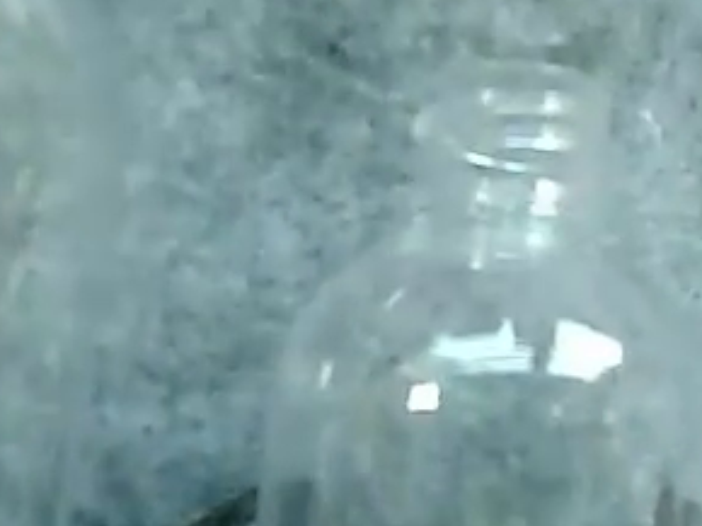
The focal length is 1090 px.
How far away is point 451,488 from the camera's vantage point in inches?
4.59

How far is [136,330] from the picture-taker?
12.7cm

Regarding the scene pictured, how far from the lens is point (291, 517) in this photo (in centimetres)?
11.5

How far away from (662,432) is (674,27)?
2.04 inches

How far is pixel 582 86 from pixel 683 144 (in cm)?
1.5

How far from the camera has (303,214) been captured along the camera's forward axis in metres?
0.130

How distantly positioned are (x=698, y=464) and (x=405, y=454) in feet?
0.135

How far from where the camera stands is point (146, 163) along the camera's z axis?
12.9 cm

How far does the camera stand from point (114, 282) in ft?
0.418

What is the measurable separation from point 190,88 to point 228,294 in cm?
2.4

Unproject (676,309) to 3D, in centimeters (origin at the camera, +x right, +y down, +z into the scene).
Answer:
(4.1, 0.6, 13.4)

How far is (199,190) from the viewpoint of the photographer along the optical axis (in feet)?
0.424

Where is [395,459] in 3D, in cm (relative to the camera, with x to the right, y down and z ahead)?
(0.5, 2.1, 11.7)

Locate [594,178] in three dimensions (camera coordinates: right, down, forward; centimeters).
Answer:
(3.0, -1.1, 13.4)

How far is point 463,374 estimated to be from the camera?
0.388 ft

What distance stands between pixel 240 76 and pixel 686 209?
0.188 feet

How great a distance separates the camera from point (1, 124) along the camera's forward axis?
12.7 centimetres

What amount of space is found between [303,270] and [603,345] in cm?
3.6
